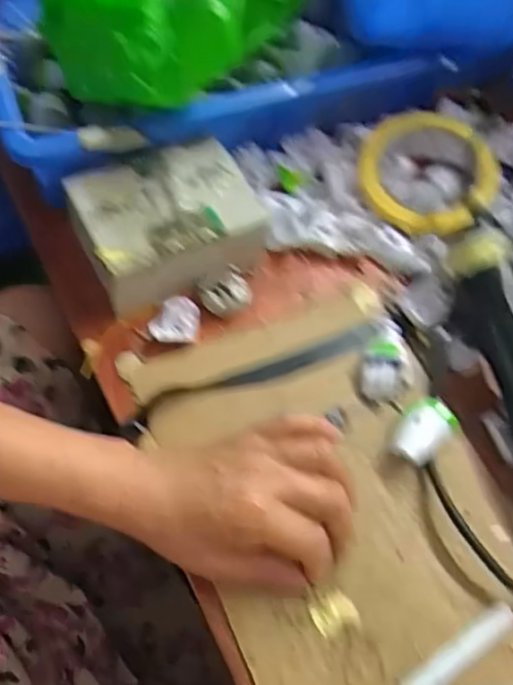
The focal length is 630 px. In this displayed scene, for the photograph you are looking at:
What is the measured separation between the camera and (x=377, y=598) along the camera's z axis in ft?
1.245

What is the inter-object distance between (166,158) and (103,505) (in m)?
0.256

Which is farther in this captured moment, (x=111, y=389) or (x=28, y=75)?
(x=28, y=75)

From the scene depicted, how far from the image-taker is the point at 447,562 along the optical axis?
39.3cm

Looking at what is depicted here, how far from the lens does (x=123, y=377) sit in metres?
0.426

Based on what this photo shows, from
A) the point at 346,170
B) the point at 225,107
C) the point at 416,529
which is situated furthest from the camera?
the point at 346,170

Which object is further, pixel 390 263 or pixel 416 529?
pixel 390 263

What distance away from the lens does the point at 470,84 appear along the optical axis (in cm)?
55.9

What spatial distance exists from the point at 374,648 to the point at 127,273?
274 mm

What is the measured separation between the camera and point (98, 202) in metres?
0.438

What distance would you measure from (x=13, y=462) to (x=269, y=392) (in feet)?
0.581

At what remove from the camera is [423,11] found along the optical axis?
483 millimetres

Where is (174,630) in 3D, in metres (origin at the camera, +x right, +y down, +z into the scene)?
(-0.095, 0.319, 0.671)

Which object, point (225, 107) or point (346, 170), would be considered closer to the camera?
point (225, 107)

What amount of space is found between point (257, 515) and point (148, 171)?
0.864 feet

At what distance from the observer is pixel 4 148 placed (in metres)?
0.435

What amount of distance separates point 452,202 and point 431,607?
11.69 inches

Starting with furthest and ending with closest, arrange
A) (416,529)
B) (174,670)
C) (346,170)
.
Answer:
(174,670)
(346,170)
(416,529)

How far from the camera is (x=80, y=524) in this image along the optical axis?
23.41 inches

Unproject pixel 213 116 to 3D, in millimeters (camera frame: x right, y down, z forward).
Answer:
(-35, -160, 461)

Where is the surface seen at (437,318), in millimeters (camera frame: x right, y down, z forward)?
(122, -15, 470)

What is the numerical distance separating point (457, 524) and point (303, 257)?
8.59 inches

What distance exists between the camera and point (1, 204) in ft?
2.381
